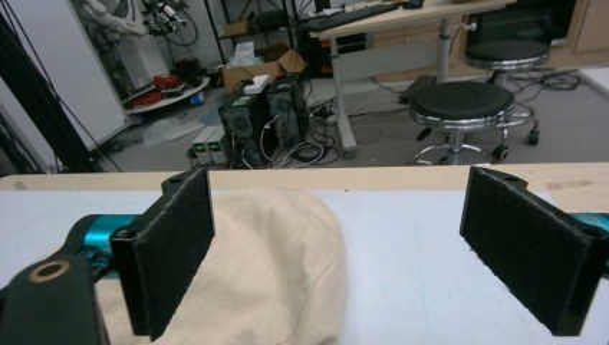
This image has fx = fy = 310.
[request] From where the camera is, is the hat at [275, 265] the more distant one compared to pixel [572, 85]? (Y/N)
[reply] N
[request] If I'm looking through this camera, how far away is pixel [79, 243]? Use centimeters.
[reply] roughly 7.0 cm
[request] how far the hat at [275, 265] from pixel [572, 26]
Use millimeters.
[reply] roughly 2820 mm
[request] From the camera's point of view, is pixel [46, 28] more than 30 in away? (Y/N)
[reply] Y
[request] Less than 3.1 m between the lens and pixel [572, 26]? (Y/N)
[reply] Y
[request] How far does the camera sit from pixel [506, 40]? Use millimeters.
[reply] roughly 1448 mm
